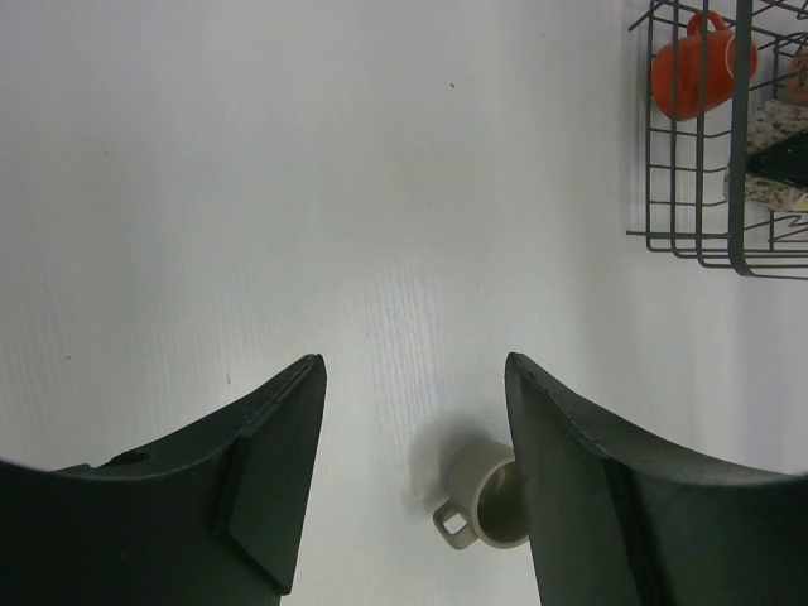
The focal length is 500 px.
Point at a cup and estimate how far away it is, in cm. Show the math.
Pixel: (475, 504)
Opposite edges: (478, 442), (481, 539)
Size in pixels = sqrt((481 - 478)^2 + (539 - 442)^2) = 97 px
True size: about 6.7 cm
Depth = focal length * true size / size in pixels = 500 * 6.7 / 97 = 34.5 cm
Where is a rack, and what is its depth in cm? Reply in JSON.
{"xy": [773, 251], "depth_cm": 51.9}
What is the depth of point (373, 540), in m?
0.355
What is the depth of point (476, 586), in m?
0.395
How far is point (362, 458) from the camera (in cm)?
34.7
